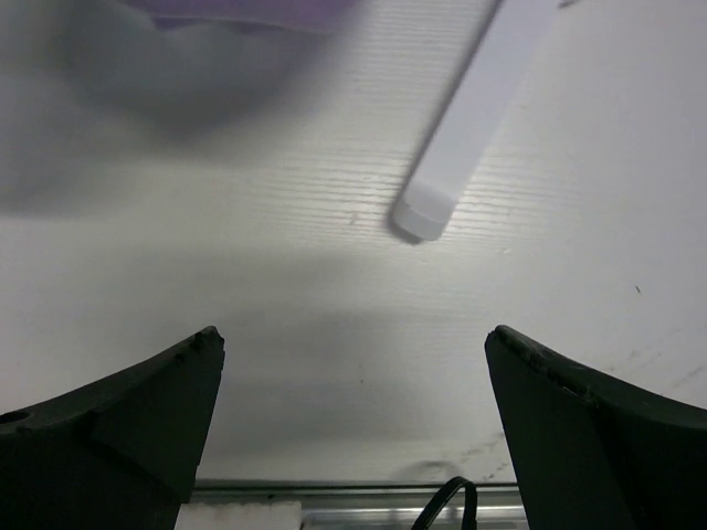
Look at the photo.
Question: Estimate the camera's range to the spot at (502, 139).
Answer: 0.258 m

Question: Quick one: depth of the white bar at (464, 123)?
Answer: 0.235 m

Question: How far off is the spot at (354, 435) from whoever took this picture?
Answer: 0.261 m

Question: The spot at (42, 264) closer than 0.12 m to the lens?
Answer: No

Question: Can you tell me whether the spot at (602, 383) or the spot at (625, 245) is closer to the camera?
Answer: The spot at (602, 383)

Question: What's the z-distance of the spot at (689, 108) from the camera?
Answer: 0.265 m

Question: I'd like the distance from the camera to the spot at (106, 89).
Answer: 0.241 m

